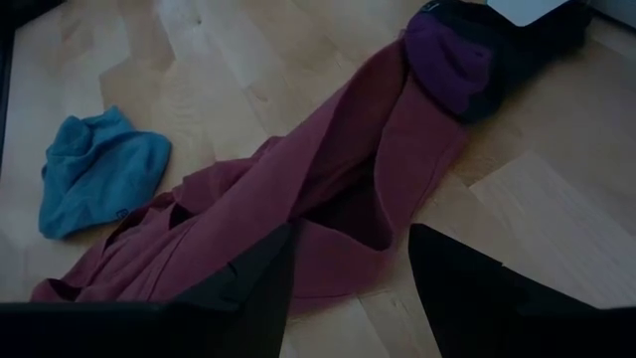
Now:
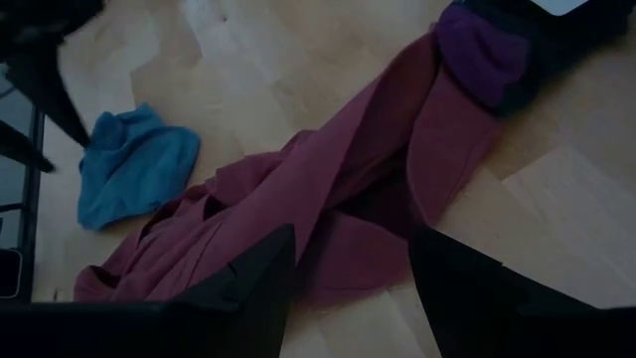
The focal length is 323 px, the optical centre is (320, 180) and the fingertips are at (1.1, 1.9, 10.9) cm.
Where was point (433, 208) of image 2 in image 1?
[401, 216]
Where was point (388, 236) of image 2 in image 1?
[355, 244]
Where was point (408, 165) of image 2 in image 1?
[376, 172]
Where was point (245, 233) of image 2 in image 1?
[211, 242]
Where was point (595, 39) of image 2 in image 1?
[556, 50]
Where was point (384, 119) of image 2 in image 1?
[352, 126]
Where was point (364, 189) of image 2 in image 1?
[333, 196]
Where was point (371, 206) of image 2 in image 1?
[338, 214]
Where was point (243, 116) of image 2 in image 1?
[216, 122]
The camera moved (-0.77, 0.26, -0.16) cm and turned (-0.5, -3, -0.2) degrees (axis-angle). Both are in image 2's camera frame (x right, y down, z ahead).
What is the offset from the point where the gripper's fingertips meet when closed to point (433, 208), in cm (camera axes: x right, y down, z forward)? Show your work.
Match in image 1: (401, 216)
Lens distortion: small
Without the rotation = (401, 216) rotated by (0.5, 3, 0.2) degrees = (419, 214)
Shift in x = 419 - 433 = -14 px
Pixels from centre = 419 - 320 = 99 px
Depth = (focal length × move right - pixels from centre × move ahead) / shift = (323 × (-0.77) - 99 × (-0.16)) / (-14) = (-248.71 - (-15.84)) / (-14) = -232.87 / (-14) = 16.6 cm
Right of the camera = (x - centre x) × depth / focal length = (433 - 320) × 16.6 / 323 = 5.8 cm
Down from the camera = (y - centre y) × depth / focal length = (208 - 180) × 16.6 / 323 = 1.4 cm
From the fingertips = (right, down, depth) - fingertips = (5.8, 1.4, 16.6) - (1.1, 1.9, 10.9) = (4.7, -0.5, 5.7) cm
Is that point where the fingertips would close? no
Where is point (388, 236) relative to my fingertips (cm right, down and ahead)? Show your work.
Match in image 1: (355, 244)
Lens distortion: small
Without the rotation = (355, 244) rotated by (0.5, 3, 0.2) degrees = (372, 242)
Shift in x = 372 - 388 = -16 px
Pixels from centre = 372 - 320 = 52 px
Depth = (focal length × move right - pixels from centre × move ahead) / shift = (323 × (-0.77) - 52 × (-0.16)) / (-16) = (-248.71 - (-8.32)) / (-16) = -240.39 / (-16) = 15.0 cm
Right of the camera = (x - centre x) × depth / focal length = (388 - 320) × 15.0 / 323 = 3.2 cm
Down from the camera = (y - centre y) × depth / focal length = (236 - 180) × 15.0 / 323 = 2.6 cm
From the fingertips = (right, down, depth) - fingertips = (3.2, 2.6, 15.0) - (1.1, 1.9, 10.9) = (2.1, 0.7, 4.1) cm
Is that point where the fingertips would close? no
